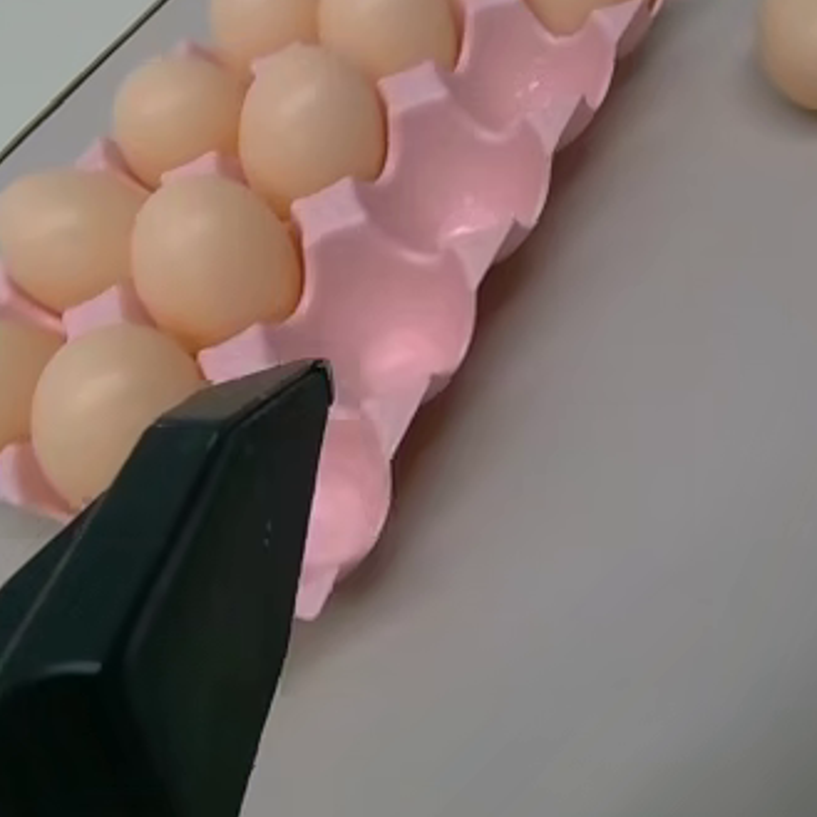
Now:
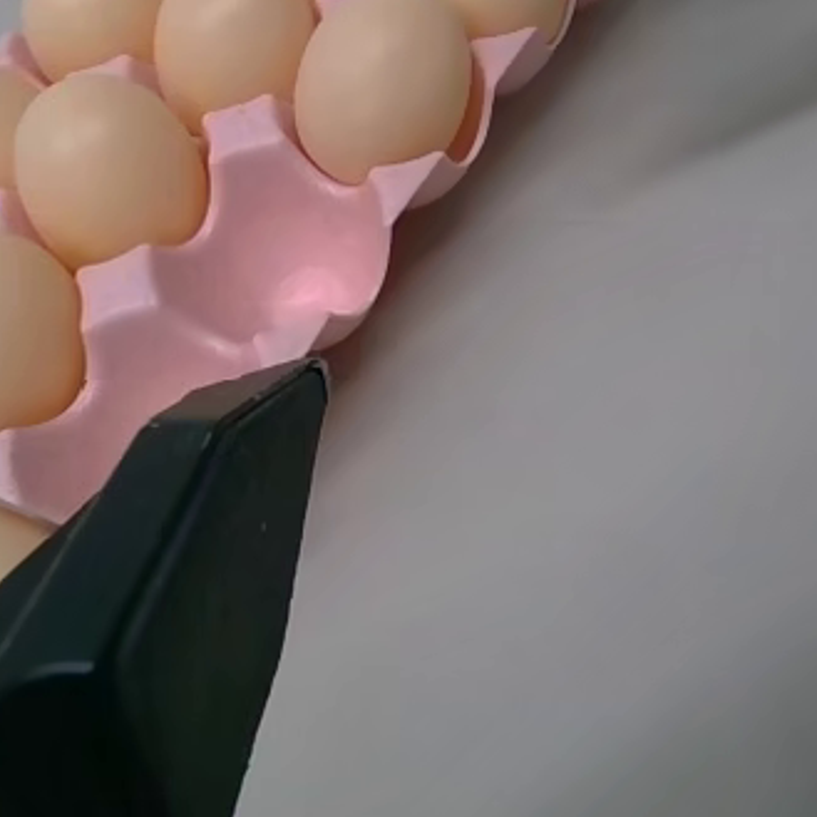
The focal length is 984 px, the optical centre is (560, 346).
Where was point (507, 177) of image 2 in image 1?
[564, 228]
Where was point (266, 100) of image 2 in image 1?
[347, 182]
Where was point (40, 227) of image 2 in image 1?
[161, 317]
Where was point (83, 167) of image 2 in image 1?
[194, 261]
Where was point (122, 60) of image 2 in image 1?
[210, 157]
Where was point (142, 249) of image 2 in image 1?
[254, 328]
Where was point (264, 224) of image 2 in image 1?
[355, 295]
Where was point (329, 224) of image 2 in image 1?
[414, 291]
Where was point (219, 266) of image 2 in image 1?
[320, 338]
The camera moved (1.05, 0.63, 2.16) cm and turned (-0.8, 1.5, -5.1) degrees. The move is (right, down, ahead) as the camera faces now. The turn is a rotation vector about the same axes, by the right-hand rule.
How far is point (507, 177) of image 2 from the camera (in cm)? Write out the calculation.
Same point in image 1: (564, 228)
Lens distortion: small
With the camera's turn undone = (564, 228) rotated by (0.8, -1.5, 5.1) degrees = (549, 214)
Parallax in x = 549 − 507 = 42 px
Pixels from centre = 549 − 560 = -11 px
Depth = (focal length × move right − pixels from centre × move ahead) ÷ parallax = (984 × 1.05 − (-11) × 2.16) ÷ 42 = (1033.2 − (-23.76)) ÷ 42 = 1056.96 ÷ 42 = 25.2 cm
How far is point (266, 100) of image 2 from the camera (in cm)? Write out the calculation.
Same point in image 1: (347, 182)
Lens distortion: small
With the camera's turn undone = (347, 182) rotated by (0.8, -1.5, 5.1) degrees = (336, 147)
Parallax in x = 336 − 266 = 70 px
Pixels from centre = 336 − 560 = -224 px
Depth = (focal length × move right − pixels from centre × move ahead) ÷ parallax = (984 × 1.05 − (-224) × 2.16) ÷ 70 = (1033.2 − (-483.84)) ÷ 70 = 1517.04 ÷ 70 = 21.7 cm
